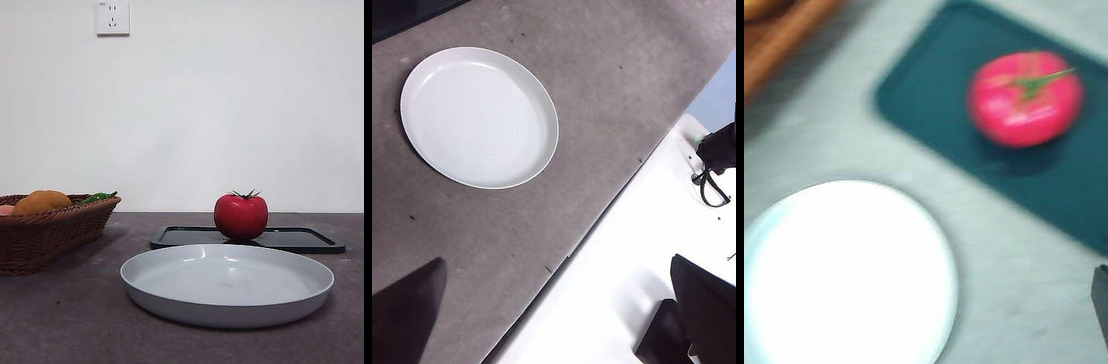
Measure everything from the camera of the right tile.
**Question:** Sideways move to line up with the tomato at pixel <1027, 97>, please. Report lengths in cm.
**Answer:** right: 9.4

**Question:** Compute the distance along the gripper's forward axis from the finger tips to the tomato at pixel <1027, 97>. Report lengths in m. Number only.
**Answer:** 0.281

